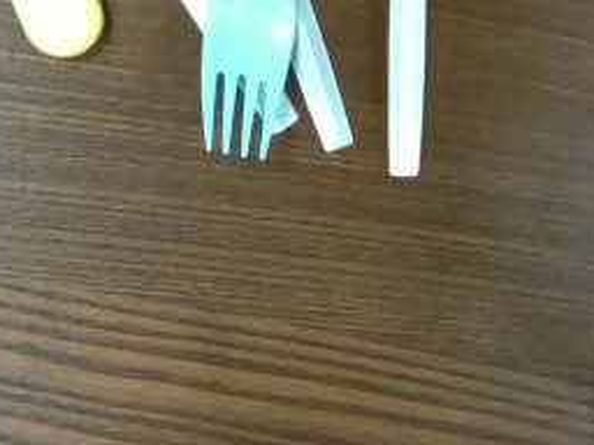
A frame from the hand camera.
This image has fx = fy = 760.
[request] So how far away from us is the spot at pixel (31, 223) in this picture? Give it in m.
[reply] About 0.210m
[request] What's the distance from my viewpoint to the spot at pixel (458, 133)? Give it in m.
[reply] About 0.224m
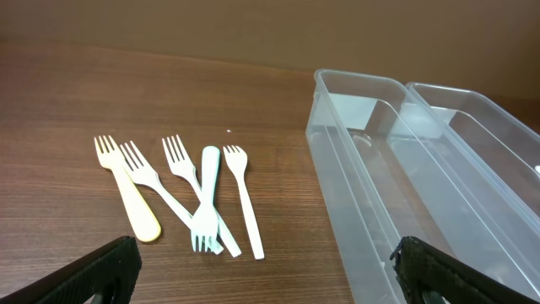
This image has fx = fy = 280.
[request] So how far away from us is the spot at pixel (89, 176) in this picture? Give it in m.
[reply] About 0.298m
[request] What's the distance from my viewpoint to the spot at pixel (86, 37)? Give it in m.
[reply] About 0.526m
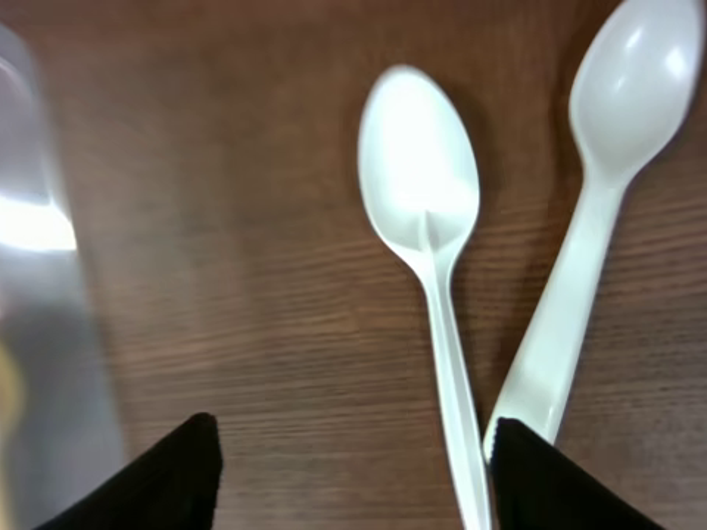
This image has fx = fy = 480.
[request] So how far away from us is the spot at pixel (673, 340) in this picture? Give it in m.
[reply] About 0.157m
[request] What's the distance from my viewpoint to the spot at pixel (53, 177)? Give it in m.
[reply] About 0.186m
